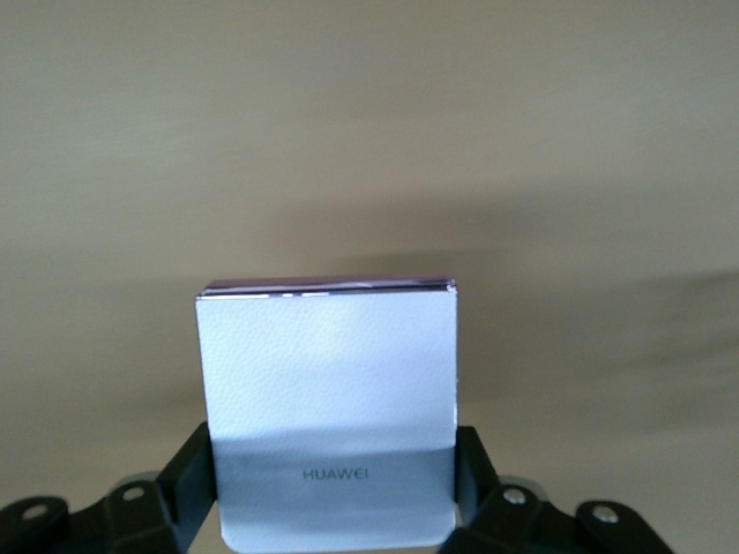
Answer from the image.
measured distance pixel <504, 241> to the phone @ <329, 404>: 156 mm
measured distance pixel <478, 269> to pixel <395, 77>: 110 mm
measured distance pixel <626, 76> to pixel <523, 304>: 132 mm
measured distance pixel <658, 236> to pixel <35, 203>: 336 mm
pixel <35, 203> depth: 226 mm
